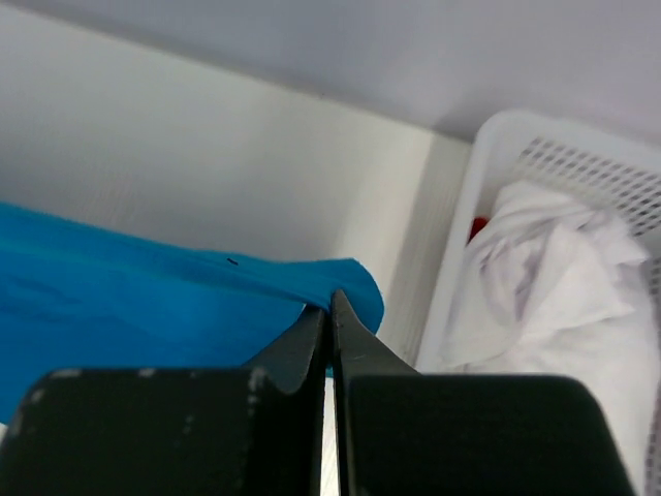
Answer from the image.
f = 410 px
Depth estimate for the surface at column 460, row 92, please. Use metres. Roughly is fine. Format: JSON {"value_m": 0.37}
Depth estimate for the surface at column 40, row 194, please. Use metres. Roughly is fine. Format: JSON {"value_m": 0.40}
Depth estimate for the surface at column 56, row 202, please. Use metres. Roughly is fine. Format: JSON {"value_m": 0.40}
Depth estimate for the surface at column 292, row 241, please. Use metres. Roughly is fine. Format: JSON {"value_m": 0.40}
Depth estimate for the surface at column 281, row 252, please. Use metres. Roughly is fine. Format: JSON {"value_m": 0.40}
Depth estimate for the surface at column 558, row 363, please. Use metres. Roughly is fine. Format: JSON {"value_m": 0.35}
